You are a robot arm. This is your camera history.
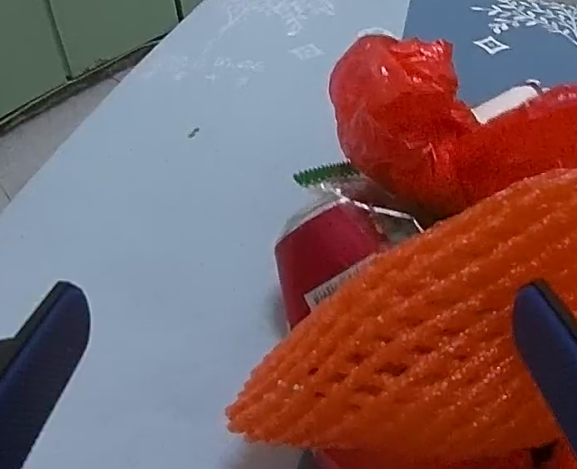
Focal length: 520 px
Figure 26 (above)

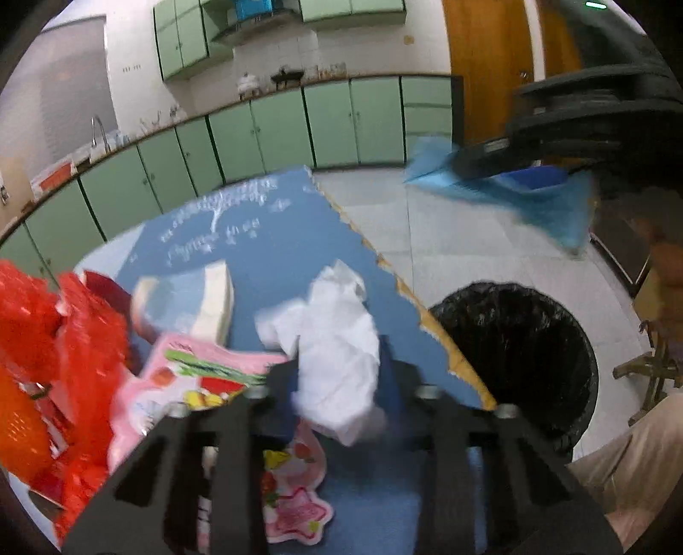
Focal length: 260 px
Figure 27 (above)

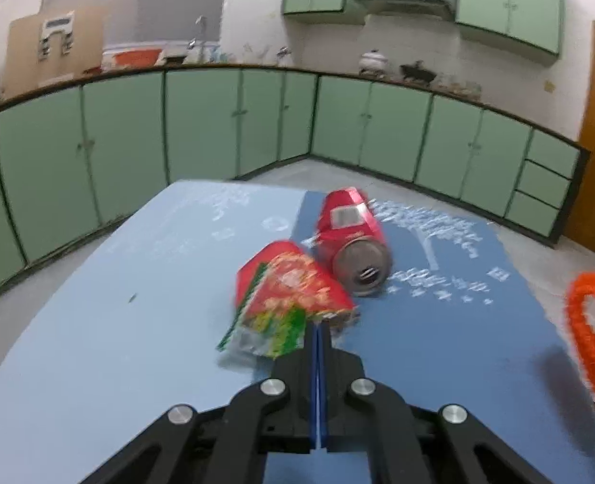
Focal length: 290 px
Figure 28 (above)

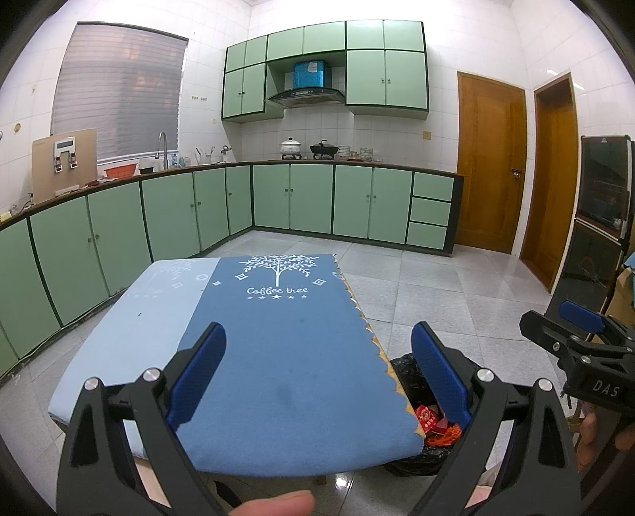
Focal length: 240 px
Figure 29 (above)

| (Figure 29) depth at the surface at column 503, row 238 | 2.29 meters |
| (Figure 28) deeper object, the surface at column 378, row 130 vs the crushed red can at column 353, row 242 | the surface at column 378, row 130 |
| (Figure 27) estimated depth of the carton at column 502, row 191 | 0.11 meters |
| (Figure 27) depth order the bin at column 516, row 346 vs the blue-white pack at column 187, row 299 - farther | the bin |
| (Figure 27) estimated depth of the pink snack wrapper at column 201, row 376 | 0.11 meters |
